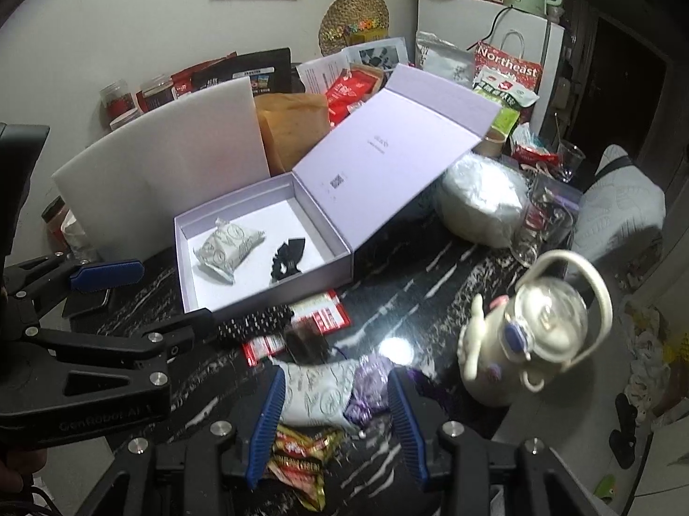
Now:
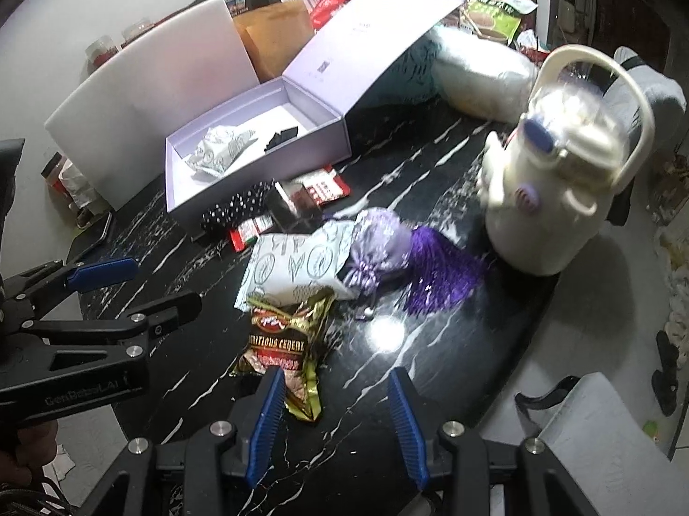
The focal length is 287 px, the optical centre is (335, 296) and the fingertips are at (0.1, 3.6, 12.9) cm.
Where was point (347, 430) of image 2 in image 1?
[343, 515]
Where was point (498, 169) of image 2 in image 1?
[477, 345]
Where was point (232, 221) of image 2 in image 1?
[246, 337]
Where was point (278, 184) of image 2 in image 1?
[291, 315]
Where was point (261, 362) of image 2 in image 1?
[285, 475]
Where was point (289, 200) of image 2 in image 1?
[300, 331]
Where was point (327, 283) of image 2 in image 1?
[337, 421]
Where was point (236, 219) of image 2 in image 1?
[249, 336]
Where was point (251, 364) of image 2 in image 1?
[275, 474]
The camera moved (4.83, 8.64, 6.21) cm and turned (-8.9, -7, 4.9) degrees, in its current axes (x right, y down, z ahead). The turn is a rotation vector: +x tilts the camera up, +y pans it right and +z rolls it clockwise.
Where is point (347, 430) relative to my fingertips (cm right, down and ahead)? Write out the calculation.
Same point in image 1: (343, 515)
Lens distortion: too large to triangulate
Estimated depth ~ 20.5 cm
Right of the camera ~ 0.9 cm
Down from the camera ~ 10.4 cm
From the fingertips = (right, down, depth) - fingertips = (0.9, 10.4, 20.5) - (0.1, 3.6, 12.9) = (0.8, 6.8, 7.6) cm
Is that point where the fingertips would close? no
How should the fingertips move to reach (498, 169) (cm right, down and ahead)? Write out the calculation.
Same point in image 1: (477, 345)
Lens distortion: too large to triangulate
Estimated depth ~ 16.6 cm
Right of the camera ~ 11.6 cm
Down from the camera ~ -9.0 cm
From the fingertips = (right, down, depth) - fingertips = (11.6, -9.0, 16.6) - (0.1, 3.6, 12.9) = (11.5, -12.6, 3.7) cm
Is that point where the fingertips would close? no
